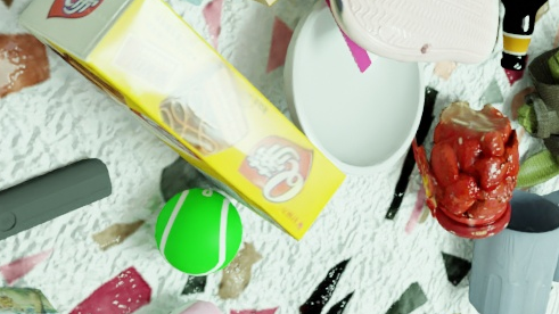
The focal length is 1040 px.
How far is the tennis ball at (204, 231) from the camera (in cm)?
78.4
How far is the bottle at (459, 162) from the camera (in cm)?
93.5
